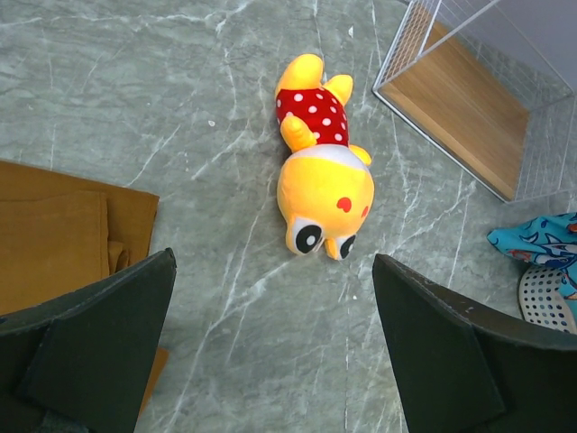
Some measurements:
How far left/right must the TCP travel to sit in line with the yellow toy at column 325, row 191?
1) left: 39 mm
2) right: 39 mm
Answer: 2
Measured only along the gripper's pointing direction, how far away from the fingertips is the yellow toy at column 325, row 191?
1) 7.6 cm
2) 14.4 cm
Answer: 2
